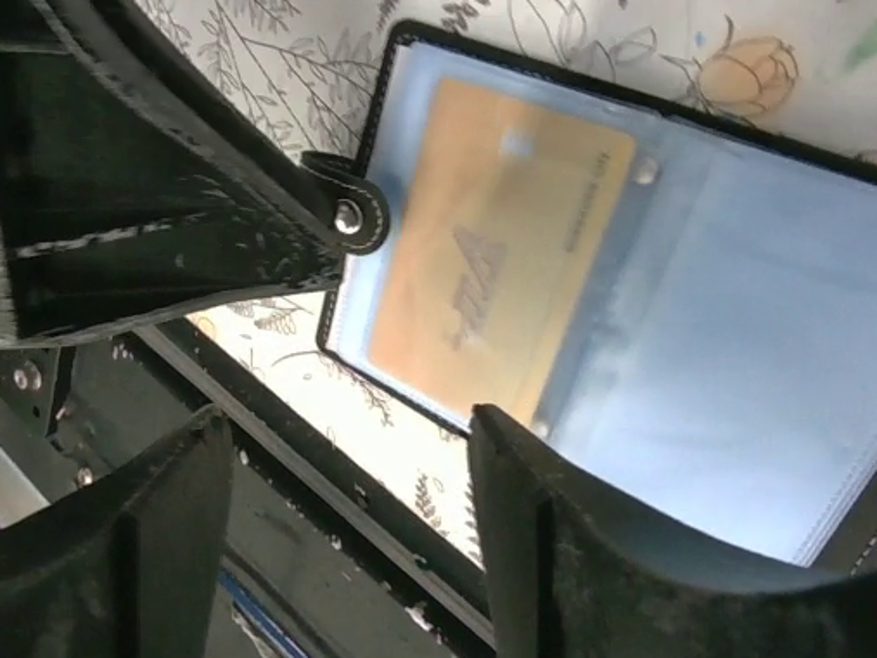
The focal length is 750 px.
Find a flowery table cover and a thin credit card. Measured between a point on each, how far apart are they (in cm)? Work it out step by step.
Flowery table cover: pixel (857, 26), depth ≈ 14.5 cm
Thin credit card: pixel (521, 167), depth ≈ 18.4 cm
Difference across the image ≈ 6.1 cm
Depth difference = 18.4 - 14.5 = 3.9 cm
Straight-line distance = √(difference across the image² + depth difference²) = √(6.1² + 3.9²) = 7.2 cm
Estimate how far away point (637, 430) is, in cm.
18.4
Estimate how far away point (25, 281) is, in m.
0.156
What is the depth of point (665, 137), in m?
0.165
